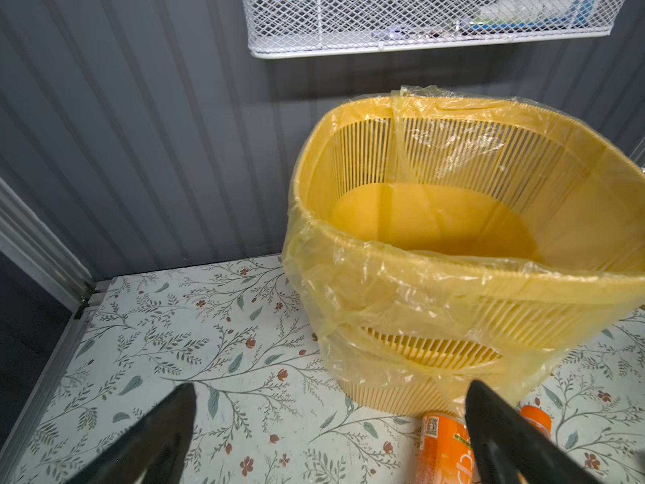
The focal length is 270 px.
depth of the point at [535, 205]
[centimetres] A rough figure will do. 29cm
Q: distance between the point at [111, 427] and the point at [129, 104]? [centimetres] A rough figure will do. 41cm
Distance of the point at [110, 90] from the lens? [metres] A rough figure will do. 0.36m
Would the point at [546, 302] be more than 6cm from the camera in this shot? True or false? true
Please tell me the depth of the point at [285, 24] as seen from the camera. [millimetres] 242mm
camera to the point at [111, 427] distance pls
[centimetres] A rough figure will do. 37cm
